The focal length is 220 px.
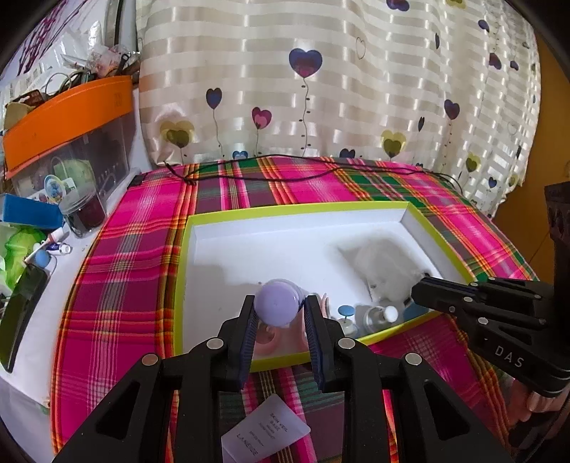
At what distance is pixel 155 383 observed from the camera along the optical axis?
0.178ft

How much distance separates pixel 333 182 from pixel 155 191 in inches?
12.00

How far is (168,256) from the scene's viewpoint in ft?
0.702

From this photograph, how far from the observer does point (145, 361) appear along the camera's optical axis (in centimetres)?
6.2

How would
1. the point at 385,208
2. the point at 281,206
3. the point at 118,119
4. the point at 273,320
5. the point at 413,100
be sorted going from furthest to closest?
the point at 413,100
the point at 118,119
the point at 385,208
the point at 281,206
the point at 273,320

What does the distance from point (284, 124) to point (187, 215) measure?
0.289m

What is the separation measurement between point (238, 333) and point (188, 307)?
10.2cm

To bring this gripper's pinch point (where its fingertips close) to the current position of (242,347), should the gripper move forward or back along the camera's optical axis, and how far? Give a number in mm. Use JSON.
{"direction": "back", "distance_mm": 52}

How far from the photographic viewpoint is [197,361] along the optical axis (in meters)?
0.068

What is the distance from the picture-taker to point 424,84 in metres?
0.357

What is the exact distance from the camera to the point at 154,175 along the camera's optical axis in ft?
1.200

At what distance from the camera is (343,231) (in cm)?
25.8

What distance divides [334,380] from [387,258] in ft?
0.644

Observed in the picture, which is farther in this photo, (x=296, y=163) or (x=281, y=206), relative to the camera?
(x=296, y=163)

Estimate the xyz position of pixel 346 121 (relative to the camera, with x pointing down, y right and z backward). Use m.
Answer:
(-0.271, 0.140, -0.418)

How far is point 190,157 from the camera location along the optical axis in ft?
1.324

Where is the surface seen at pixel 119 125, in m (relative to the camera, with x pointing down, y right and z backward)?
(-0.238, -0.328, -0.302)

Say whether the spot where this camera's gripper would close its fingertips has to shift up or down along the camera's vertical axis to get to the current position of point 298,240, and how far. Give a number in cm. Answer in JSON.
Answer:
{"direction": "up", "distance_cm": 3.9}

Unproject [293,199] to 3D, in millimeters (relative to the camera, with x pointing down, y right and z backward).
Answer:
(-64, 15, -310)

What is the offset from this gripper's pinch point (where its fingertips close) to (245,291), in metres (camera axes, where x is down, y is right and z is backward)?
(0.007, -0.033, -0.059)

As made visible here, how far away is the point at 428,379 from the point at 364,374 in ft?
0.079

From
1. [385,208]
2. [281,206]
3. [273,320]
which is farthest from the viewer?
[385,208]

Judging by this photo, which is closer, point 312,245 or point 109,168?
point 312,245

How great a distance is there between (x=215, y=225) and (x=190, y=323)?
107 millimetres

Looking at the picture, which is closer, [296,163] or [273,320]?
[273,320]

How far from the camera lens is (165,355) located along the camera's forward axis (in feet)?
0.457

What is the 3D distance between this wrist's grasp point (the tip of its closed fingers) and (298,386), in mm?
68
